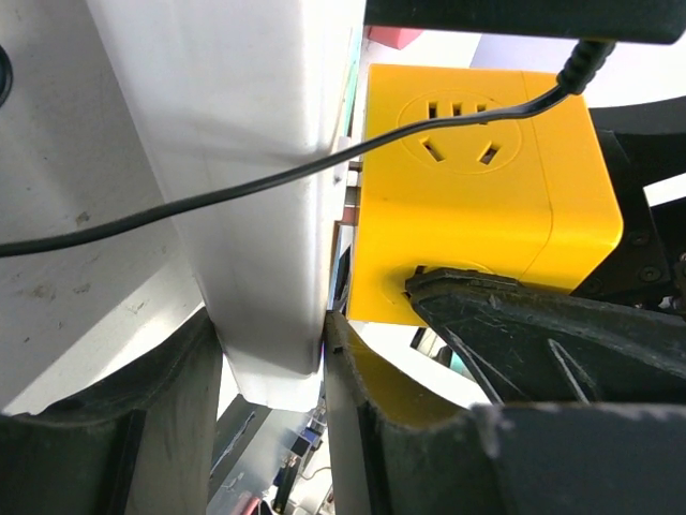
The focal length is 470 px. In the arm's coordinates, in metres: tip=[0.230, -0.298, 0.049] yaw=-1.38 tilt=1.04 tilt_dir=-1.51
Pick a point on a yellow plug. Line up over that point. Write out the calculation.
Yellow plug: at (488, 197)
Where the gripper would land: (170, 260)
Offset right in the picture ~ 0.030 m
Offset up in the picture ~ 0.053 m
Picture right, in the arm's axes = (cos(yaw), sin(yaw)) = (cos(-1.38), sin(-1.38)) = (0.190, -0.982)
Picture up, in the arm's axes = (-sin(yaw), cos(yaw)) = (0.982, 0.190)
Move = offset right * picture right + offset up * picture up = 0.030 * (0.190, -0.982) + 0.053 * (0.982, 0.190) = (0.058, -0.019) m
Target = tip + move = (0.230, -0.298) + (0.058, -0.019) = (0.288, -0.317) m
Distance to move = sqrt(0.058**2 + (-0.019)**2) = 0.061 m
Lined up to begin with (within 0.02 m)? 0.061 >= 0.02, so no
